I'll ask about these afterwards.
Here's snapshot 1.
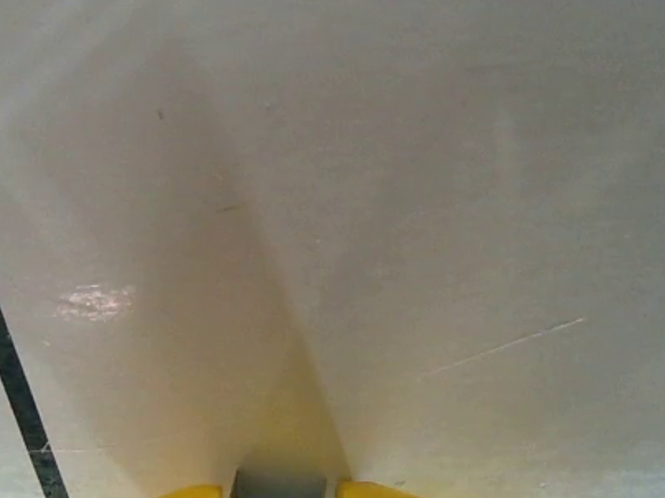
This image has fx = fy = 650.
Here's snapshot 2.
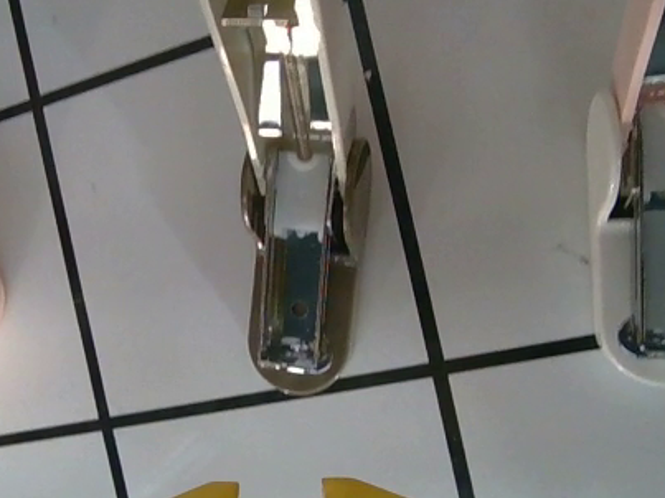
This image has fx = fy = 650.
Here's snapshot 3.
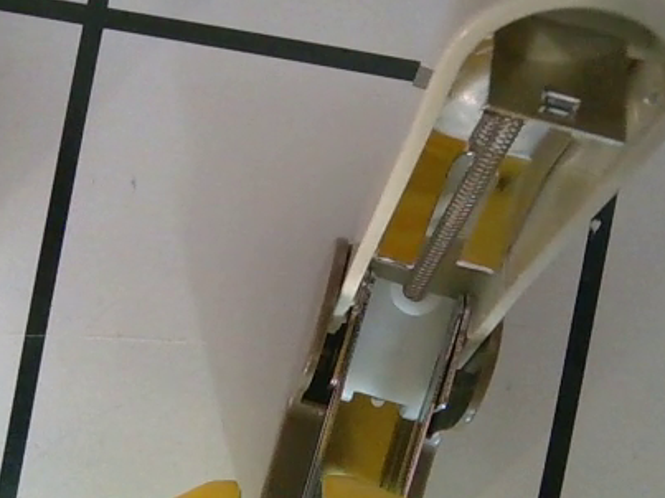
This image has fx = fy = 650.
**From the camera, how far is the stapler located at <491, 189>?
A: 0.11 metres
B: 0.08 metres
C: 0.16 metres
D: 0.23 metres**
B: 0.08 metres

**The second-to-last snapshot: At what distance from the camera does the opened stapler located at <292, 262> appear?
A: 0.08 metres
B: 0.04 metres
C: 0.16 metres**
C: 0.16 metres

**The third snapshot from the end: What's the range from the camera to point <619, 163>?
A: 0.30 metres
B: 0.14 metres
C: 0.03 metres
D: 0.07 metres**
D: 0.07 metres

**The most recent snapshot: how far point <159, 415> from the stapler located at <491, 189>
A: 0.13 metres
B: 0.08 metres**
B: 0.08 metres

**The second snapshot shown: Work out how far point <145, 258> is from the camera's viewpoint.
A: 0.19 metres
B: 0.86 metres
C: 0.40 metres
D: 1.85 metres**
A: 0.19 metres

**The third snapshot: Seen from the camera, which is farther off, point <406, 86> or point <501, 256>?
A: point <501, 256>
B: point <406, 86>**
B: point <406, 86>

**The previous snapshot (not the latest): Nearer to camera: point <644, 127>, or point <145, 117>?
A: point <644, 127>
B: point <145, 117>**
A: point <644, 127>

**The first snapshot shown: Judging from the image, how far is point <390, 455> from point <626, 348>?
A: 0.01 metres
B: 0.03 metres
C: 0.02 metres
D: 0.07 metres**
B: 0.03 metres

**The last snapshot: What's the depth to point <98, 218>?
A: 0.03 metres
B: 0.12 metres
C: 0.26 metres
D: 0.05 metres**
B: 0.12 metres

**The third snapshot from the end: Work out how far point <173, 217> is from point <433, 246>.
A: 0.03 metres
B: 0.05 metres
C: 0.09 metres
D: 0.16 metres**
A: 0.03 metres

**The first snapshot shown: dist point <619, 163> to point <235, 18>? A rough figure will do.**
0.04 metres

